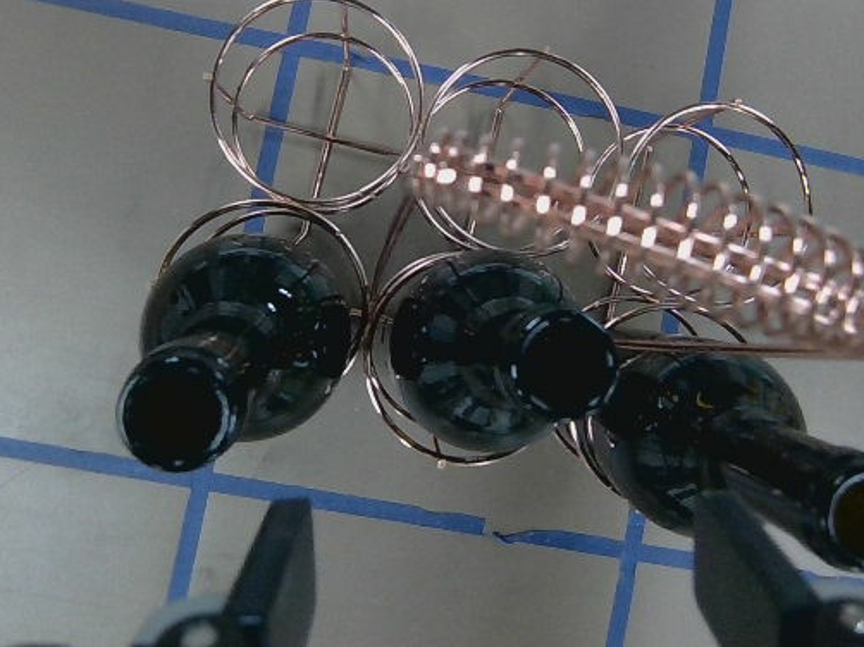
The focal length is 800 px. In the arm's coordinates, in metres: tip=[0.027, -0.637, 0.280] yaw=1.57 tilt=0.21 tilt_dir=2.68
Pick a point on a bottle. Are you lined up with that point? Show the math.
Bottle: at (193, 388)
Where the gripper would land: (446, 438)
Error right in the image: about -0.066 m
Error up in the image: about 0.028 m
Image right, in the arm's axes = (cos(yaw), sin(yaw)) = (cos(1.57), sin(1.57)) = (0.001, 1.000)
Image up, in the arm's axes = (-sin(yaw), cos(yaw)) = (-1.000, 0.001)
Move = error right * image right + error up * image up = -0.066 * (0.001, 1.000) + 0.028 * (-1.000, 0.001) = (-0.028, -0.066) m
Goal = tip + move = (0.027, -0.637) + (-0.028, -0.066) = (-0.001, -0.703) m
Distance to move = sqrt((-0.028)^2 + (-0.066)^2) = 0.072 m
Lined up (within 0.02 m)? 0.072 >= 0.02, so no
